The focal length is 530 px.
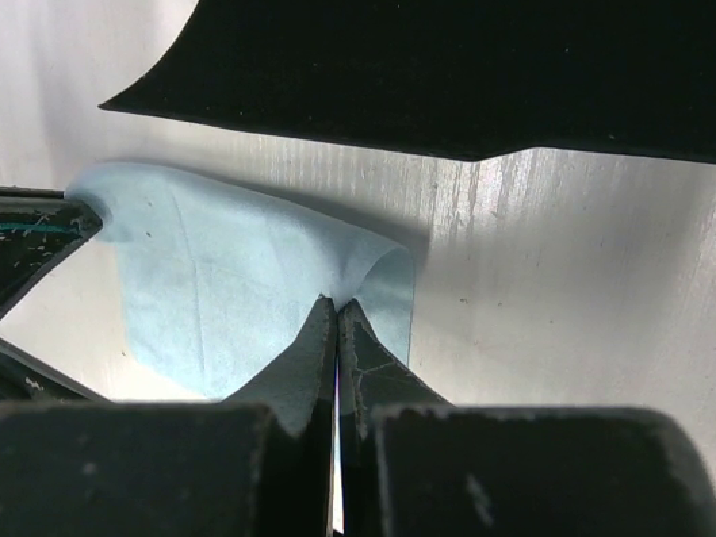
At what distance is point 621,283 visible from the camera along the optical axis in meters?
0.123

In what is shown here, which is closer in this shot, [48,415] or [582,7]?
[48,415]

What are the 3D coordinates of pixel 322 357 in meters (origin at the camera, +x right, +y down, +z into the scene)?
(-0.007, 0.017, 0.099)

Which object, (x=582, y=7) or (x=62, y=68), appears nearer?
(x=582, y=7)

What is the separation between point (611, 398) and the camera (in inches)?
5.22

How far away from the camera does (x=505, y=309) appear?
140 mm

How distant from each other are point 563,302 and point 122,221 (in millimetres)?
161

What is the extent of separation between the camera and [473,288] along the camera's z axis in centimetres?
14.3

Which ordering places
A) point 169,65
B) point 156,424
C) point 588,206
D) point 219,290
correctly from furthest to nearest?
point 219,290
point 169,65
point 588,206
point 156,424

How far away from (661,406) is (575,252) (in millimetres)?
42

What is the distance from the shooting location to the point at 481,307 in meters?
0.143

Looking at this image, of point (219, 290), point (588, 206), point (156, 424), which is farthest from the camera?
point (219, 290)

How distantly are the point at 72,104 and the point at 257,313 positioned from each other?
12.0cm

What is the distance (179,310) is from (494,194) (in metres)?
0.134

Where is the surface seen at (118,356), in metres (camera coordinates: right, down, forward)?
(-0.113, 0.041, 0.246)

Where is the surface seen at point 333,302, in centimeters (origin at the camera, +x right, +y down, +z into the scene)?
(-0.7, 0.9, 14.0)

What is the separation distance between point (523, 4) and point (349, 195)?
6.8cm

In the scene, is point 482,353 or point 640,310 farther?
point 482,353

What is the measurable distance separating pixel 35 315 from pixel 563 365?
0.870 ft

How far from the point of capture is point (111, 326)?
0.795 ft

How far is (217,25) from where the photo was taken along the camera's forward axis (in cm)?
15.0

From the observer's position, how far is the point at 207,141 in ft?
0.582

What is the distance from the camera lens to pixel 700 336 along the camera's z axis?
4.66 inches
